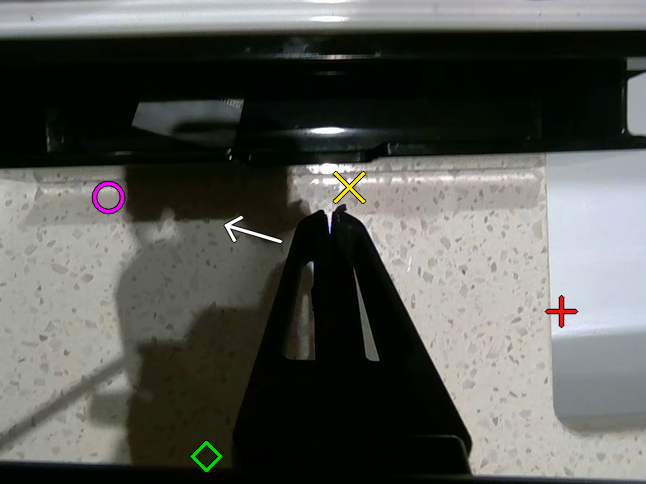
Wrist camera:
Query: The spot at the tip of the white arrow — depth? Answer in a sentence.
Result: In camera coordinates, the spot at the tip of the white arrow has a depth of 18.4 cm.
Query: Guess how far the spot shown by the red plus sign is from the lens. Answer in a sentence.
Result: The spot shown by the red plus sign lies at roughly 34.0 cm from the camera.
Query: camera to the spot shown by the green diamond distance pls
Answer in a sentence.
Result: Looking through the camera, the spot shown by the green diamond is about 18.5 cm away.
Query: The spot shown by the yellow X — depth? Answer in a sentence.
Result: Seen from the camera, the spot shown by the yellow X lies at a depth of 18.9 cm.
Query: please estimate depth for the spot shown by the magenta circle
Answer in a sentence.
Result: The depth of the spot shown by the magenta circle is 17.8 cm.
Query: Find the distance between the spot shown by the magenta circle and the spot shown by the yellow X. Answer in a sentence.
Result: The distance from the spot shown by the magenta circle to the spot shown by the yellow X is 10.2 cm.
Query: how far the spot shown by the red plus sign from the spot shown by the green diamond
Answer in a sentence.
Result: The spot shown by the green diamond lies at a distance from the spot shown by the red plus sign of about 28.1 cm.
